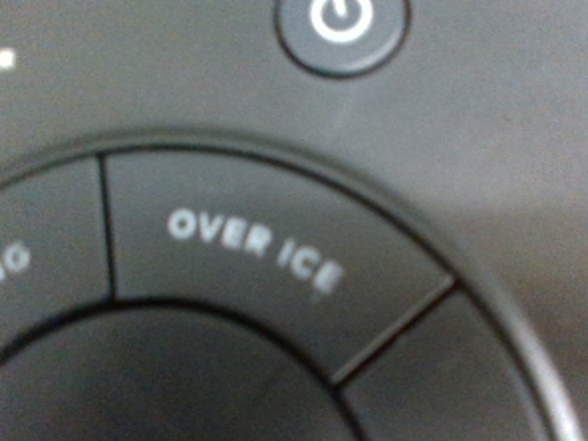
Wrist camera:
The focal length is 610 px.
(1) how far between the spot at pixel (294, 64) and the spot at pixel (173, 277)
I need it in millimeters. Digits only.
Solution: 22
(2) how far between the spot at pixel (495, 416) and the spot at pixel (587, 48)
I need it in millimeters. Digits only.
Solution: 32
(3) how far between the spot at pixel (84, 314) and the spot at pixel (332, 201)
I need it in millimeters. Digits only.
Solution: 23
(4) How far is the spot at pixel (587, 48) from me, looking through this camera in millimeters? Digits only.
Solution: 53
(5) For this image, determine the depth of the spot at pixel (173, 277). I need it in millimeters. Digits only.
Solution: 52
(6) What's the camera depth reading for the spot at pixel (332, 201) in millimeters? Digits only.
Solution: 52
